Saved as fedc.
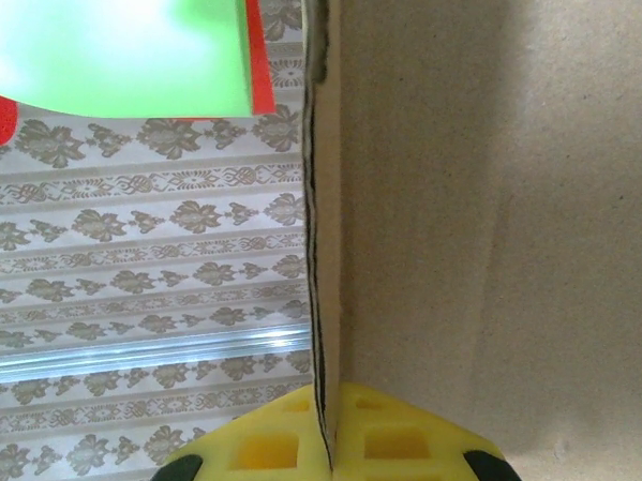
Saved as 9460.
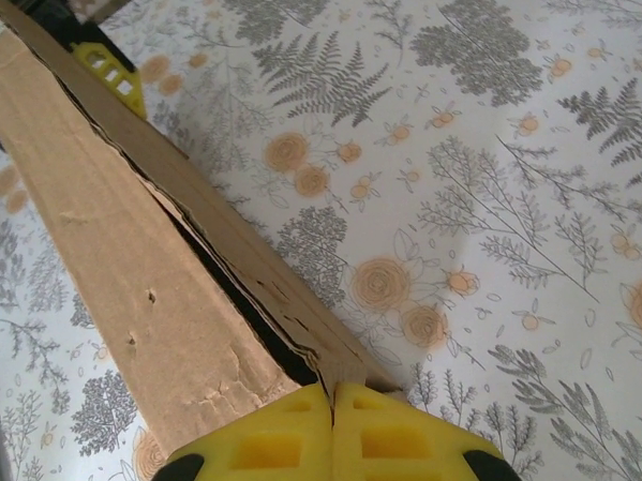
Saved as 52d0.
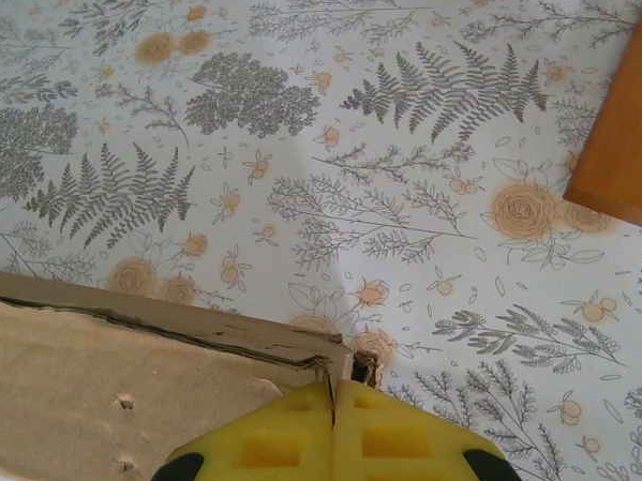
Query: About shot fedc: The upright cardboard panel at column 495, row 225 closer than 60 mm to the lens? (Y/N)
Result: N
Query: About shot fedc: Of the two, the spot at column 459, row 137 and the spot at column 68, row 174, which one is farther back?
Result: spot at column 68, row 174
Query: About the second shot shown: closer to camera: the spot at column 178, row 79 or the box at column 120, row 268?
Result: box at column 120, row 268
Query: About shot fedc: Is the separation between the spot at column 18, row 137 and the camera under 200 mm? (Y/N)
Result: N
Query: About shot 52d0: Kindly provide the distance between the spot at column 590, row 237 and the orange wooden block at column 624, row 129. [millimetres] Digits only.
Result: 77
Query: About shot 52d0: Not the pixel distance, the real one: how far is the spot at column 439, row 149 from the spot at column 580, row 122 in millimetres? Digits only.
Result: 103
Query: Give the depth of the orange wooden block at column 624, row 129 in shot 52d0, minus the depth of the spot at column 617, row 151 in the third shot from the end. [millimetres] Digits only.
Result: 169
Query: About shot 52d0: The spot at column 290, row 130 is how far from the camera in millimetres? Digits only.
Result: 344
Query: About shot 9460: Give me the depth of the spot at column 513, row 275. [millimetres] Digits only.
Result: 269
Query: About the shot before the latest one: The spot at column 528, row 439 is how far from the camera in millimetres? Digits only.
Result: 232
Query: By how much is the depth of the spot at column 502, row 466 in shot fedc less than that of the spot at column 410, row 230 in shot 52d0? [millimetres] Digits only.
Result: 235
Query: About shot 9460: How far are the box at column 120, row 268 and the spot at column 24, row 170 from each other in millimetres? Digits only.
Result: 91
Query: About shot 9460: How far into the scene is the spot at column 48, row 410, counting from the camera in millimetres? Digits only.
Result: 329
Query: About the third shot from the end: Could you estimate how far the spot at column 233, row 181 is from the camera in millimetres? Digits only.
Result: 561
